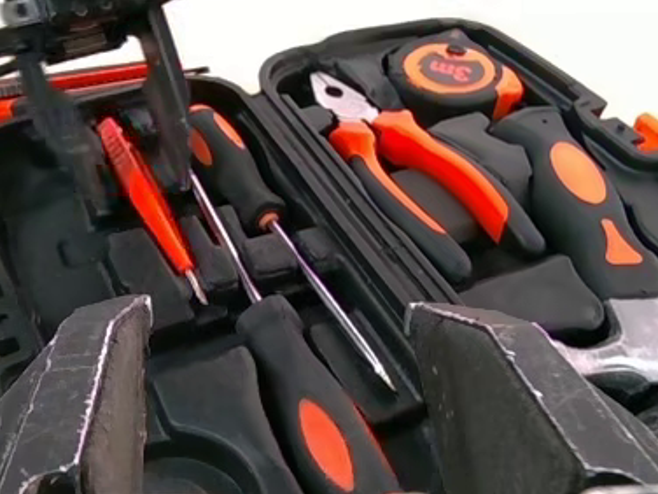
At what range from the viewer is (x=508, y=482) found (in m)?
0.072

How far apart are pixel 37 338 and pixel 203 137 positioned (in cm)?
12.7

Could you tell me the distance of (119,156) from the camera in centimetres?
29.9

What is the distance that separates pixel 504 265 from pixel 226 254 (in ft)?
0.353

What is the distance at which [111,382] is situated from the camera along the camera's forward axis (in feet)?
0.222

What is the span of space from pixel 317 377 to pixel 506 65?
8.70 inches

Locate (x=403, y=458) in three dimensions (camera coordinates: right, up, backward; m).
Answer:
(0.024, -0.068, -0.224)

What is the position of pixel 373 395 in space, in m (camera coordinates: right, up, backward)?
(0.015, -0.050, -0.235)

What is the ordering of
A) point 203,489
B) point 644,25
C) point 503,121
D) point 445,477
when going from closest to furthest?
point 445,477 → point 203,489 → point 503,121 → point 644,25

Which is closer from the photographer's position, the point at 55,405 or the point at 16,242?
the point at 55,405

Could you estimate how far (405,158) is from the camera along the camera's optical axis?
32.0cm

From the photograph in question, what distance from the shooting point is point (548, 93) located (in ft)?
1.174

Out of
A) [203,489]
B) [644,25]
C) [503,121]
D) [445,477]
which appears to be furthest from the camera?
[644,25]

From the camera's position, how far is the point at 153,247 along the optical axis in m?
0.264

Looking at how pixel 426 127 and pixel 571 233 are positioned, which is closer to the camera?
pixel 571 233

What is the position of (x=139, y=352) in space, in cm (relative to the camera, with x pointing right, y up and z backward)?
(-2.4, -1.4, -8.7)

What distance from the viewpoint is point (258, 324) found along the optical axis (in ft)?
0.790

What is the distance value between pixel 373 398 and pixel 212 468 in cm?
5.9

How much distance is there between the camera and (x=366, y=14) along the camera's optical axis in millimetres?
464

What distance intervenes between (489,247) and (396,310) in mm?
61

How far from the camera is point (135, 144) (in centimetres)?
31.5

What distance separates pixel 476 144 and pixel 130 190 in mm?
153

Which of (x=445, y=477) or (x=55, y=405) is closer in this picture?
(x=55, y=405)
